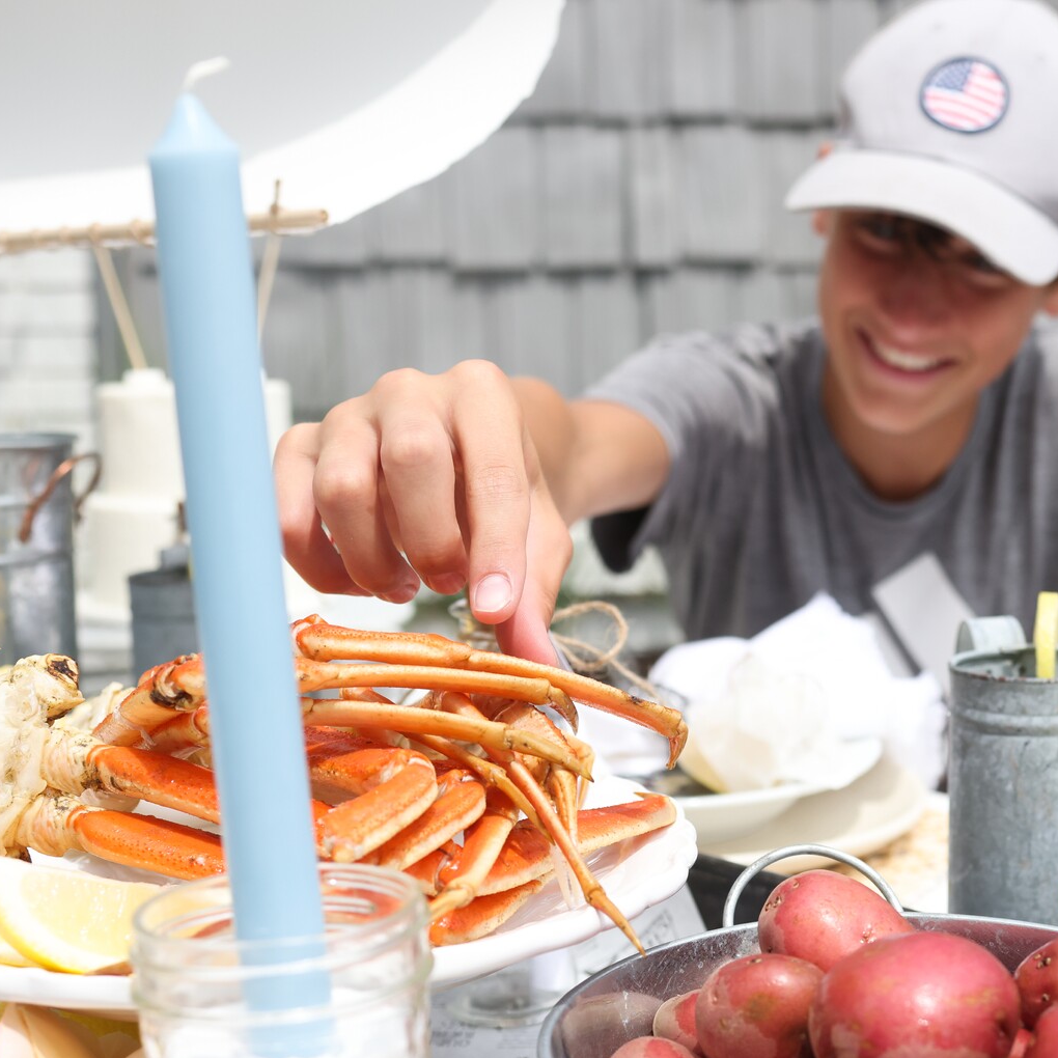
Operator: the pile of crab legs at pixel [376, 771] or the surface at [291, 43] nearer to camera
Robot: the pile of crab legs at pixel [376, 771]
Operator: the galvanized tin cup at pixel [1028, 769] or the pile of red potatoes at pixel [892, 1050] nearer to camera
Robot: the pile of red potatoes
Operator: the surface at [267, 191] or the blue taper candle at pixel [234, 533] nearer to camera
Robot: the blue taper candle at pixel [234, 533]
Operator: Judging from the image, how far is the pile of crab legs at pixel [376, 771] from the surface at [32, 695]?
Robot: 0.140 metres
Operator: Find the depth of the surface at [1042, 719].
Robot: 0.867 metres
Operator: From the surface at [267, 191], how far is the pile of red potatoes at pixel [892, 1050]?
Robot: 0.790 metres
Operator: The galvanized tin cup at pixel [1028, 769] is how far from the blue taper candle at pixel [234, 533]?
Robot: 0.405 metres
